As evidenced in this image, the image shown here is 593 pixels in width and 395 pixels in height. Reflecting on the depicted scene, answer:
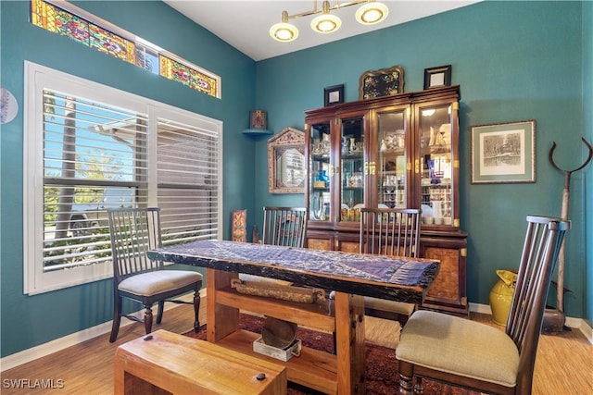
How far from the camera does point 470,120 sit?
2.91m

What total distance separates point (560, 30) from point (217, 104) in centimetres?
360

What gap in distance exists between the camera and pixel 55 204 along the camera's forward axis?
2107 millimetres

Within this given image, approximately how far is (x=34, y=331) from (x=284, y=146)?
122 inches

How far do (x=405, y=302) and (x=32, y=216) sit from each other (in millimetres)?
2492

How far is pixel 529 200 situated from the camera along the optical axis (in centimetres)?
270

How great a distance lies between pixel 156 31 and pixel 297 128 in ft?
6.30

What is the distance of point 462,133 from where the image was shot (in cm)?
294

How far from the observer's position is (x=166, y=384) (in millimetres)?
1139

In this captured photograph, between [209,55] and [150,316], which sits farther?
[209,55]

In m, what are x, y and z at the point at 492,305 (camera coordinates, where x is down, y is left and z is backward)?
(1.03, -1.86, -2.64)

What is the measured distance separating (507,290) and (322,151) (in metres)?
2.30

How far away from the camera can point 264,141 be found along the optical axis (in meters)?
4.12

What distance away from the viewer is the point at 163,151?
2.92 m

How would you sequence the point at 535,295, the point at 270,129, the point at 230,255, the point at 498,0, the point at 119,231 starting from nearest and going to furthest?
the point at 535,295
the point at 230,255
the point at 119,231
the point at 498,0
the point at 270,129

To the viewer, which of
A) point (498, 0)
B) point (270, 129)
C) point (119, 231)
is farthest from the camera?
point (270, 129)

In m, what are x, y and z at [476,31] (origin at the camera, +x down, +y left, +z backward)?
(-1.72, -1.87, -2.89)

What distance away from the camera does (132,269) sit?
2.42 meters

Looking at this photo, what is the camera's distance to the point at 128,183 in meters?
2.61

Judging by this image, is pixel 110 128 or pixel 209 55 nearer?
pixel 110 128

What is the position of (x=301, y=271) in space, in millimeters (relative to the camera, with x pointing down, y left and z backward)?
(365, -25, -1371)

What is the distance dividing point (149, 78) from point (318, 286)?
2.68 metres
